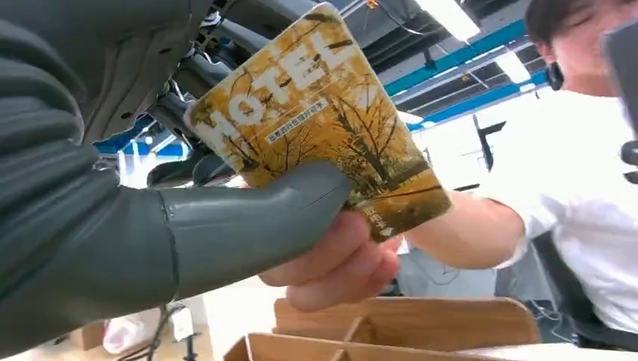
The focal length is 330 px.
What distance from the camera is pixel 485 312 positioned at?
0.151 metres

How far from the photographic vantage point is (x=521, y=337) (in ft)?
0.466
